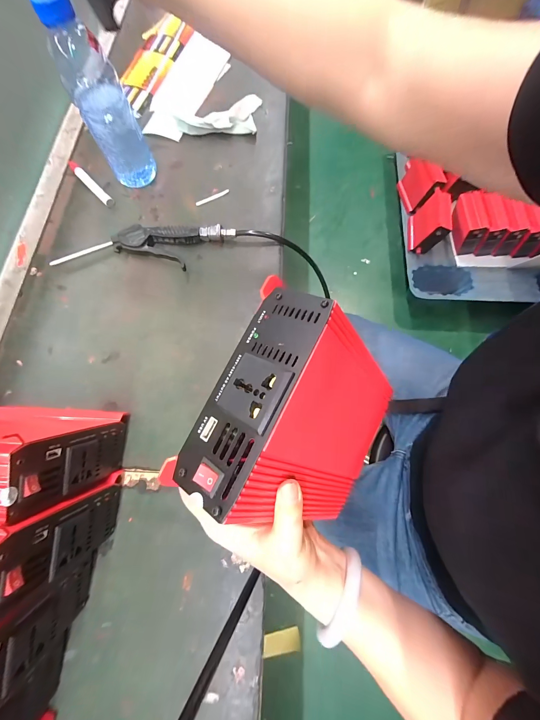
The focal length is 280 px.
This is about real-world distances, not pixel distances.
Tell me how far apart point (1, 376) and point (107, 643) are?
34.6cm

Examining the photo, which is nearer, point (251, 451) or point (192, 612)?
point (251, 451)

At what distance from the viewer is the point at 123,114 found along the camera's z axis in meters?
0.397

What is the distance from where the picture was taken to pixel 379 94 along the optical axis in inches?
9.45

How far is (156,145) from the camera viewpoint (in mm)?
505

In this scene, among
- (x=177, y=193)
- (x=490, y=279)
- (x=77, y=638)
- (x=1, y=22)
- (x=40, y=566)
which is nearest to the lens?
(x=40, y=566)

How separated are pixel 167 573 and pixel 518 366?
15.27 inches

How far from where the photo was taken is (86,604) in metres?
0.300

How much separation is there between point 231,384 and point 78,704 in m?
0.370

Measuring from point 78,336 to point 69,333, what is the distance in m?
0.015

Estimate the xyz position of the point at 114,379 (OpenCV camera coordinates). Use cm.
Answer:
(-20.7, 2.6, 37.5)

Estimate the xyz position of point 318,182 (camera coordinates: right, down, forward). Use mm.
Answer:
(225, -832, 1319)

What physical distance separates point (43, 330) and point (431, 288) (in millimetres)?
1161

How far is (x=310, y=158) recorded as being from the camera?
123.4 cm

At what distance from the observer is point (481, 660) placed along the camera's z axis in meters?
0.232

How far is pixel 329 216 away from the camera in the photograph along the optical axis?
1284 mm

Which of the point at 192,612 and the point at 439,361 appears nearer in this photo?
the point at 192,612

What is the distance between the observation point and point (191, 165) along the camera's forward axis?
497mm

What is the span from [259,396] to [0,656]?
27.8 cm

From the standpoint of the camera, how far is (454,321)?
3.696 feet

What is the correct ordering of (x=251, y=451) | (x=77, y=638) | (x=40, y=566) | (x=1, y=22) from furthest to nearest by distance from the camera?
1. (x=1, y=22)
2. (x=77, y=638)
3. (x=40, y=566)
4. (x=251, y=451)

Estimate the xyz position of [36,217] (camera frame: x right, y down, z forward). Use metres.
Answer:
(-0.379, -0.232, 0.458)
